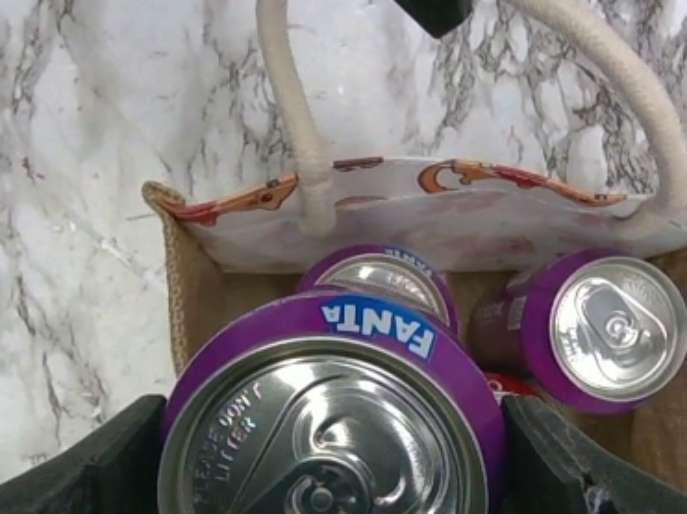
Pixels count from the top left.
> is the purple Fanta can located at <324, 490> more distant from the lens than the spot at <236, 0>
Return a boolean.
false
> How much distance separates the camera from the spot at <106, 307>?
14.6 inches
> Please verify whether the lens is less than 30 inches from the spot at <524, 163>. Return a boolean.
true
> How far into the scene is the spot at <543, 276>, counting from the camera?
11.1 inches
